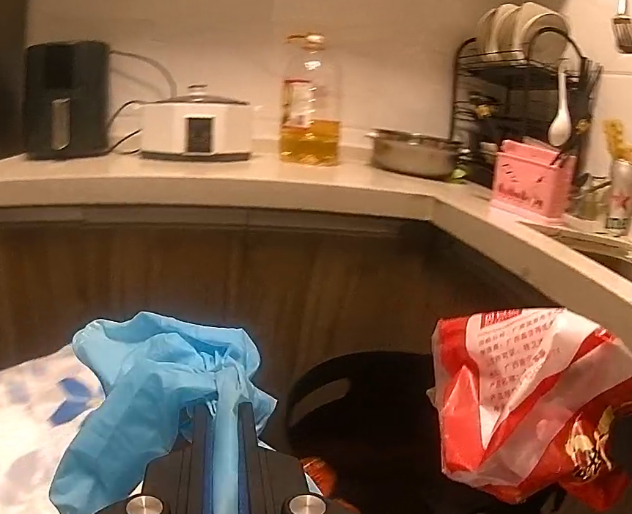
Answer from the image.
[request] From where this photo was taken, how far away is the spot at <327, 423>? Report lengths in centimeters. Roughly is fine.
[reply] 39
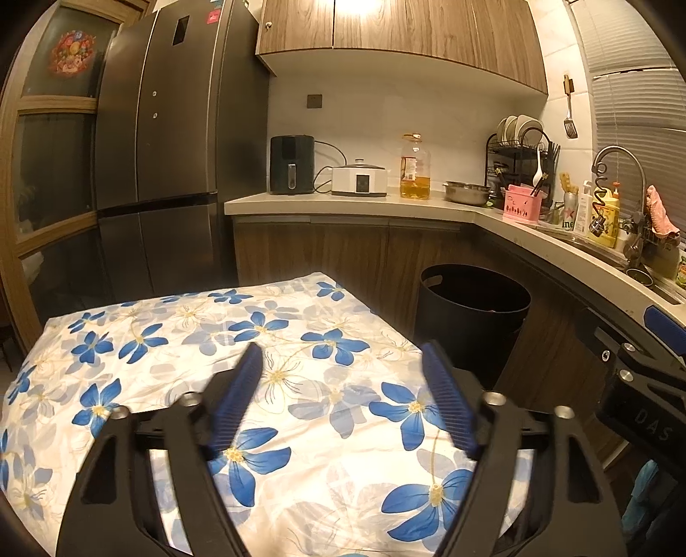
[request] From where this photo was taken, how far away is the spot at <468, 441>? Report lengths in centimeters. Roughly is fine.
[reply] 6
